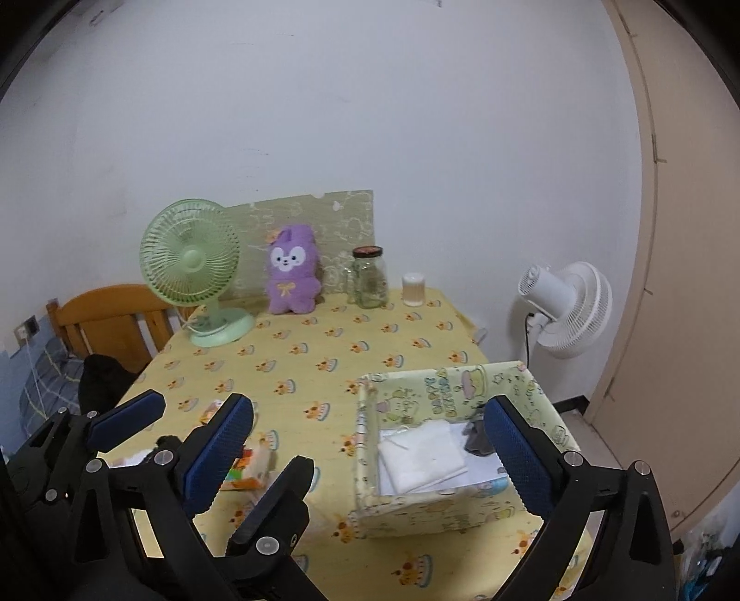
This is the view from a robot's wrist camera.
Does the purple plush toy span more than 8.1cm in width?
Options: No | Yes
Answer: Yes
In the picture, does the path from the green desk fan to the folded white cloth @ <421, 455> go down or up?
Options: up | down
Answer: down
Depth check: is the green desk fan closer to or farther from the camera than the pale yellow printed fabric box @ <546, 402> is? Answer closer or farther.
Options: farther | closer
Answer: farther
